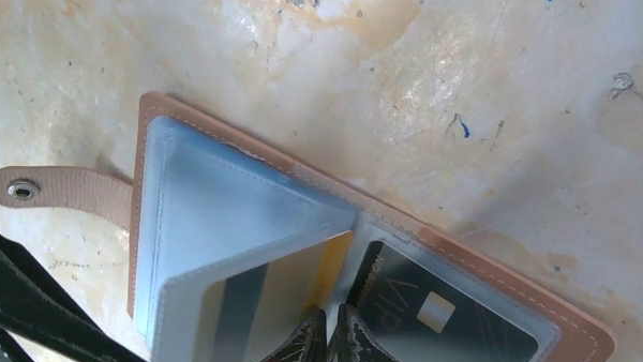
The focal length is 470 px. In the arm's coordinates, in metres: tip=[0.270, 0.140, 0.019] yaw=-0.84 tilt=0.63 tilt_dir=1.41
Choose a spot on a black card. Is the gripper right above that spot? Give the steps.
Black card: at (455, 344)
Spot straight below the gripper: (341, 304)
Gap right in the image: about 0.040 m
Gap up in the image: about -0.002 m
Image right, in the arm's axes = (cos(yaw), sin(yaw)) = (cos(-0.84), sin(-0.84)) = (0.667, -0.745)
Image up, in the arm's axes = (-sin(yaw), cos(yaw)) = (0.745, 0.667)
Move = gap right * image right + gap up * image up = 0.040 * (0.667, -0.745) + (-0.002) * (0.745, 0.667) = (0.025, -0.031) m
New position = tip + move = (0.270, 0.140) + (0.025, -0.031) = (0.295, 0.109) m
Distance to move = sqrt(0.025^2 + (-0.031)^2) = 0.040 m
Lined up (within 0.02 m)? 0.040 >= 0.02, so no
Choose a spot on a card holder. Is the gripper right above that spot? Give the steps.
Card holder: at (257, 234)
Spot straight below the gripper: (341, 304)
Gap right in the image: about -0.024 m
Gap up in the image: about 0.024 m
Image right, in the arm's axes = (cos(yaw), sin(yaw)) = (cos(-0.84), sin(-0.84)) = (0.667, -0.745)
Image up, in the arm's axes = (-sin(yaw), cos(yaw)) = (0.745, 0.667)
Move = gap right * image right + gap up * image up = -0.024 * (0.667, -0.745) + 0.024 * (0.745, 0.667) = (0.002, 0.034) m
New position = tip + move = (0.270, 0.140) + (0.002, 0.034) = (0.272, 0.174) m
Distance to move = sqrt(0.002^2 + 0.034^2) = 0.034 m
Lined up (within 0.02 m)? 0.034 >= 0.02, so no
